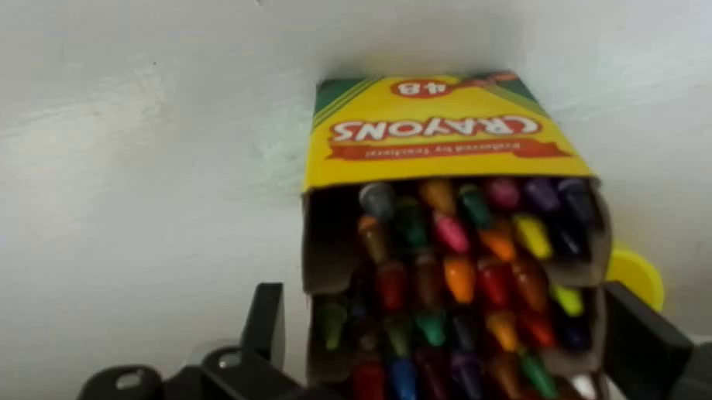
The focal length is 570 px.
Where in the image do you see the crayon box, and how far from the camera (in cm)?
[448,165], 15.1 cm

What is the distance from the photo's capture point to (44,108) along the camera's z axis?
0.724 ft

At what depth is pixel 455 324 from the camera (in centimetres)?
14.2

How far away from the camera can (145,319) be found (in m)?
0.280

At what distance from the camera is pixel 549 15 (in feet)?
0.668

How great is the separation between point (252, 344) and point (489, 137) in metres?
0.088

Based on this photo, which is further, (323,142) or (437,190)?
(323,142)

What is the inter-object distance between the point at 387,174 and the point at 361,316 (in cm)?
3.7

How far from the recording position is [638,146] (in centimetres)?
23.1

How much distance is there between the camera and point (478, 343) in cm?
14.1

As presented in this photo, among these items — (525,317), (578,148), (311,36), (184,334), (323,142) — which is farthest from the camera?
(184,334)

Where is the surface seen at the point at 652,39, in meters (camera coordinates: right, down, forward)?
(0.104, -0.057, 0.208)

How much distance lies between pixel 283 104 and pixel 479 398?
13.3 cm

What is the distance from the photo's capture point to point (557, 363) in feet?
0.456

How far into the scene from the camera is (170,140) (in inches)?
8.99

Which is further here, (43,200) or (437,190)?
(43,200)

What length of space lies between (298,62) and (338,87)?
18 mm

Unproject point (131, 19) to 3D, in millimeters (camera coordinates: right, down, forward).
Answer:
(-80, -64, 203)
